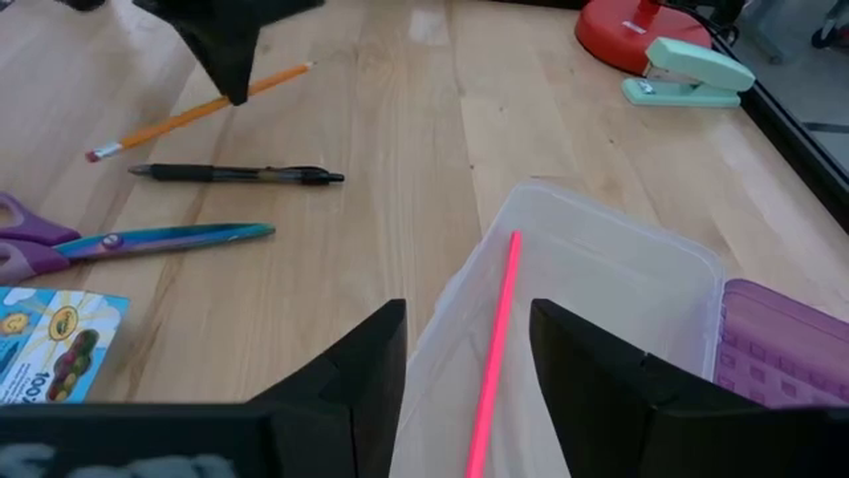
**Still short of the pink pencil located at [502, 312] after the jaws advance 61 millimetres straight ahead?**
yes

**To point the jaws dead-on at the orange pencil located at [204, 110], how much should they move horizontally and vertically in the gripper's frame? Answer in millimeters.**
To line the gripper up with the orange pencil located at [204, 110] in its own frame, it should move 177 millimetres left and 35 millimetres up.

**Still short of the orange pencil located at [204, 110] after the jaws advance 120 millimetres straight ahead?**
yes

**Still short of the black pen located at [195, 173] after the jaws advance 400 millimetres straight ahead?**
no

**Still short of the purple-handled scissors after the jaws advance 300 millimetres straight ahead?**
no

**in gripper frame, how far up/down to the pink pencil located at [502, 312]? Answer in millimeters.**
For the arm to point straight at the pink pencil located at [502, 312], its up/down shift in the gripper frame is 73 millimetres down.

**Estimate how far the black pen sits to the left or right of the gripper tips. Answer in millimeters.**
To be in line with the black pen, the fingertips should slide 167 millimetres left.

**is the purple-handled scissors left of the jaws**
yes

